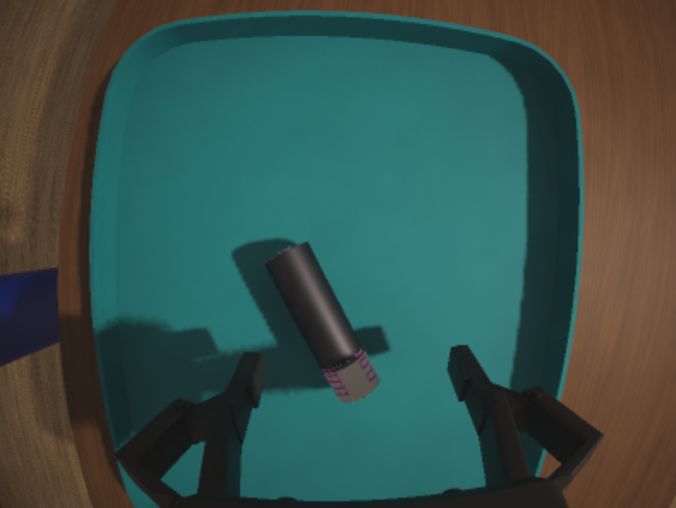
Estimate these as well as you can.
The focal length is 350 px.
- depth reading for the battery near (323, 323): 14 cm.
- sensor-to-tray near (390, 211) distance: 16 cm.
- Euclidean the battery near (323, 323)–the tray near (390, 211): 6 cm.
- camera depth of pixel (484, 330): 16 cm.
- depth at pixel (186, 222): 16 cm.
